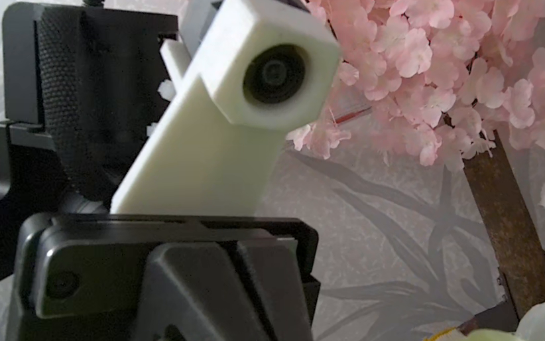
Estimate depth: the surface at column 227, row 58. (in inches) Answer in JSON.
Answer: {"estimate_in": 4.9}
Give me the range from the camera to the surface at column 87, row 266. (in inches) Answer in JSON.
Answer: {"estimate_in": 5.2}
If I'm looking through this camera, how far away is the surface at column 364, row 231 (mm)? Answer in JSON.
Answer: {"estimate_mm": 657}
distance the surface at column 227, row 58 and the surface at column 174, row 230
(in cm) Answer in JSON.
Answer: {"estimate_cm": 5.4}
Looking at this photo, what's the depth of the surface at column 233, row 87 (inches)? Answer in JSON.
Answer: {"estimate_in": 5.1}
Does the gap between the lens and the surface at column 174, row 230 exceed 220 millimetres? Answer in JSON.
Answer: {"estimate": false}
